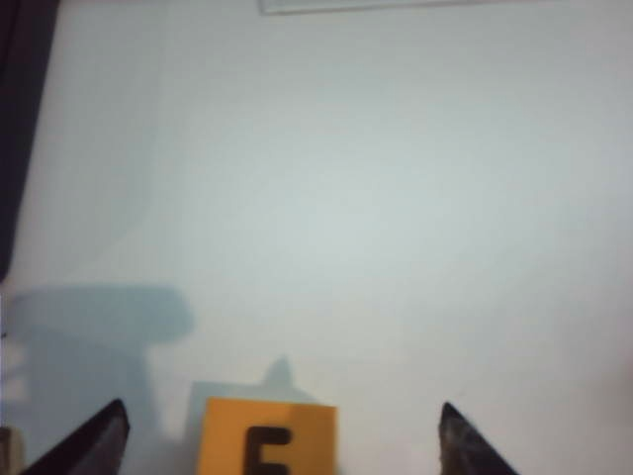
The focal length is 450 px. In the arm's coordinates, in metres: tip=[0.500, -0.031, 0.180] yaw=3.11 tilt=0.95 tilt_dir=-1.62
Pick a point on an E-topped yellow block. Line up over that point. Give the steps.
E-topped yellow block: at (251, 437)
Spot straight below the gripper: (291, 433)
Gap right in the picture: about -0.015 m
Gap up in the picture: about -0.001 m
Picture right, in the arm's axes = (cos(yaw), sin(yaw)) = (cos(3.11), sin(3.11)) = (-1.000, 0.032)
Picture up, in the arm's axes = (-sin(yaw), cos(yaw)) = (-0.032, -1.000)
Move = gap right * picture right + gap up * picture up = -0.015 * (-1.000, 0.032) + (-0.001) * (-0.032, -1.000) = (0.015, 0.001) m
Target = tip + move = (0.500, -0.031) + (0.015, 0.001) = (0.515, -0.030) m
Distance to move = sqrt(0.015^2 + 0.001^2) = 0.015 m
Lined up already (within 0.02 m)? 0.015 < 0.02, so yes
